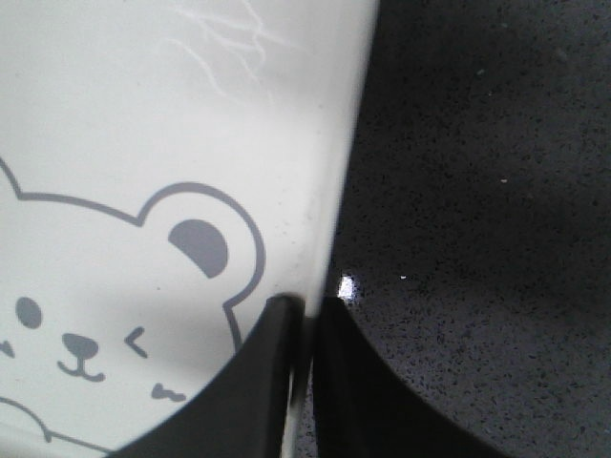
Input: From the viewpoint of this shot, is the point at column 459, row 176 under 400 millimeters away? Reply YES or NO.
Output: YES
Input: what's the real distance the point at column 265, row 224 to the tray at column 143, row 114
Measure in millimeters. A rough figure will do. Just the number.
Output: 40
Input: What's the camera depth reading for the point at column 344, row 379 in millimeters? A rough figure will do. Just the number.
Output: 79
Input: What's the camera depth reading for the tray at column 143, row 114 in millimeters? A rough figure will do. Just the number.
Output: 116
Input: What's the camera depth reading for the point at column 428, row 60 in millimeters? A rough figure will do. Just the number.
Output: 233
